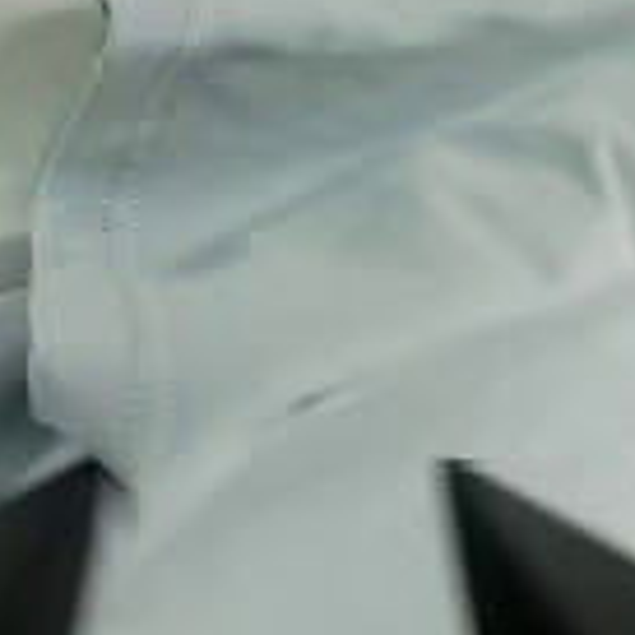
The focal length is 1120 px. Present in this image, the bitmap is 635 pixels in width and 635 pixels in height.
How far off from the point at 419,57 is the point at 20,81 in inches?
3.78

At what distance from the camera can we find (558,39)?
28.3cm

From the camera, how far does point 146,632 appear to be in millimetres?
265

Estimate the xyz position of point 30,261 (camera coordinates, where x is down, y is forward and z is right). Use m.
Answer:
(-0.011, 0.224, -0.058)

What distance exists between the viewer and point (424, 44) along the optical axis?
0.858 ft

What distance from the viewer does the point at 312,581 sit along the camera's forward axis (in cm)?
28.9

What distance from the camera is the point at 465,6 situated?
0.264 meters

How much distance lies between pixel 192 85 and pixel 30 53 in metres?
0.035

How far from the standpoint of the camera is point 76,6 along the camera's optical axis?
215 mm

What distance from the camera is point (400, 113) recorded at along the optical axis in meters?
0.263

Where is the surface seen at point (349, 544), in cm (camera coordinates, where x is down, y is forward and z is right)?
(6.0, 29.2, 0.8)

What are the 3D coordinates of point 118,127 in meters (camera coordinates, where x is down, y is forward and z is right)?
(-0.039, 0.226, -0.040)

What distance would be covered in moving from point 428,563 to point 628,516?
0.260 feet

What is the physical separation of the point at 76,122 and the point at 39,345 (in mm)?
46

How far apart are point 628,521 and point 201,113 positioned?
0.659 feet

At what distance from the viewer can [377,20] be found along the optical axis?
25.2 centimetres

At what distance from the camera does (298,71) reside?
0.808 feet
